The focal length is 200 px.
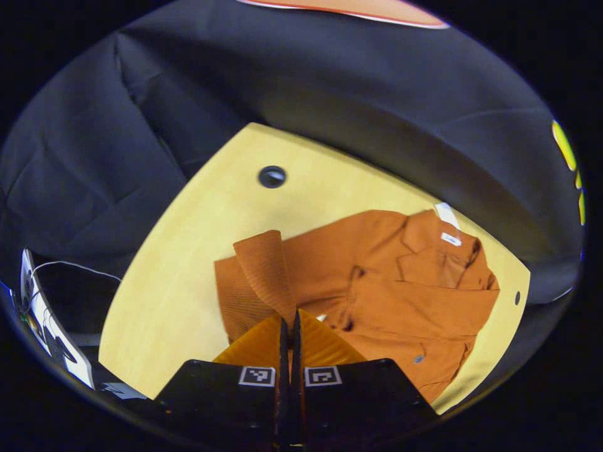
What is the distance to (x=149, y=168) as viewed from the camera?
415 millimetres

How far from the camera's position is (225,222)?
0.998 ft

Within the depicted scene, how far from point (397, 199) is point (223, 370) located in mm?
383

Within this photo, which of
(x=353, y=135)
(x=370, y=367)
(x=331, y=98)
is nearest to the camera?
(x=370, y=367)

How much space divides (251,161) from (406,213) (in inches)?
12.44

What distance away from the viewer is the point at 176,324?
220mm

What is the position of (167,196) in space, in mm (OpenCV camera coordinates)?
(-427, -109, 536)

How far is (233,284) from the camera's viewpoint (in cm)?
24.7

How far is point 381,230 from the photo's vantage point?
1.013 feet

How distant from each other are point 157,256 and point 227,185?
7.33 inches

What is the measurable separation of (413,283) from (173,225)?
40.8 centimetres

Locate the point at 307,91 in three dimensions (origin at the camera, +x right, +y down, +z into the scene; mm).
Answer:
(11, -221, 231)

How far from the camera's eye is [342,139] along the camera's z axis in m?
0.332

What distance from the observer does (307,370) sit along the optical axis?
6.4 centimetres

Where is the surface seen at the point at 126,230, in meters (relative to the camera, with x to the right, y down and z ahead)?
(-0.605, 0.012, 0.503)

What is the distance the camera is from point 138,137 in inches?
12.61

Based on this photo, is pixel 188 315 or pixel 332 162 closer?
pixel 188 315

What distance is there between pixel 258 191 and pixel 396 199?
0.255 meters

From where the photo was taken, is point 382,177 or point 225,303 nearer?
point 225,303

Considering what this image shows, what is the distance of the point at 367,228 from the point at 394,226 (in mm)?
49

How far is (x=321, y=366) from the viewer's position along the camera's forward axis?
0.216 feet

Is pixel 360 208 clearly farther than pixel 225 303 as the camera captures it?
Yes

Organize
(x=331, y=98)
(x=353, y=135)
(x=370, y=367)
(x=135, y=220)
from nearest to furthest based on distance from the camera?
1. (x=370, y=367)
2. (x=331, y=98)
3. (x=353, y=135)
4. (x=135, y=220)
